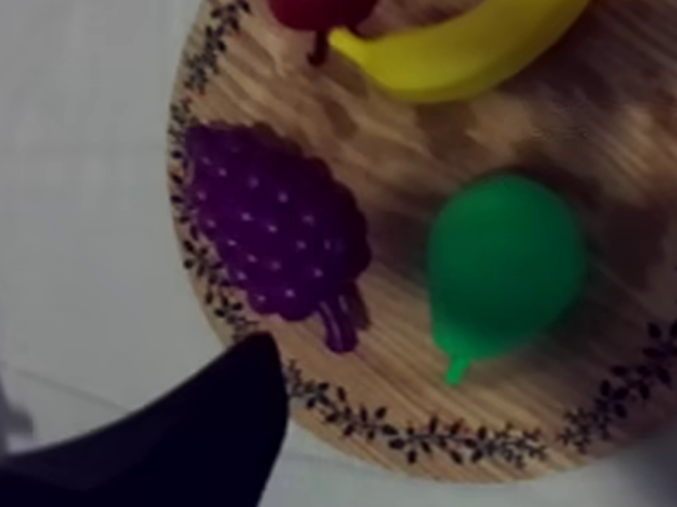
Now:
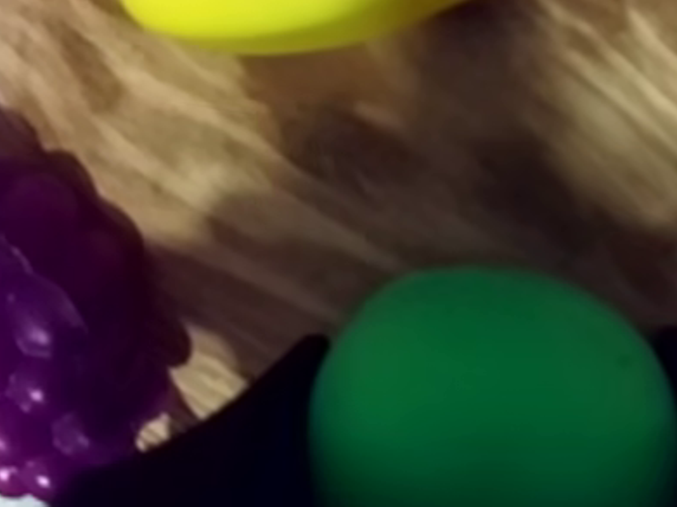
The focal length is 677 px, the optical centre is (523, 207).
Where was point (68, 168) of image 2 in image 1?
[317, 166]
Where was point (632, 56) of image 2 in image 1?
[576, 103]
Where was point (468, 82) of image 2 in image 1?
[510, 118]
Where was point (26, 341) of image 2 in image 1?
[302, 220]
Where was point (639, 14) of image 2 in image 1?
[577, 87]
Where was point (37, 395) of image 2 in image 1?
[302, 245]
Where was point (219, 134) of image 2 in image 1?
[402, 146]
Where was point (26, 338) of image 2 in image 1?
[302, 219]
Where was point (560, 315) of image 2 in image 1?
[539, 186]
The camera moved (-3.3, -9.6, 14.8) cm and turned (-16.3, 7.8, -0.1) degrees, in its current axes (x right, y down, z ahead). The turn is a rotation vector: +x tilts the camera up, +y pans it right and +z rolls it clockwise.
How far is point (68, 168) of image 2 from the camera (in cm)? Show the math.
Same point in image 1: (317, 166)
Lens distortion: too large to triangulate
Estimated depth ≈ 13.0 cm
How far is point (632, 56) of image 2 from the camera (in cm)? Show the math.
Same point in image 1: (576, 103)
Lens distortion: small
With the camera's turn undone = (576, 103) rotated by (16.3, -7.8, 0.1) degrees = (484, -109)
Disparity in y = -109 - 56 = -165 px
Pixels from centre = -109 - 207 = -316 px
Depth = (focal length · move down - pixels from centre · move ahead) / disparity = (677 · (-9.6) - (-316) · 14.8) / (-165) = (-6499.2 - (-4676.8)) / (-165) = -1822.4 / (-165) = 11.0 cm
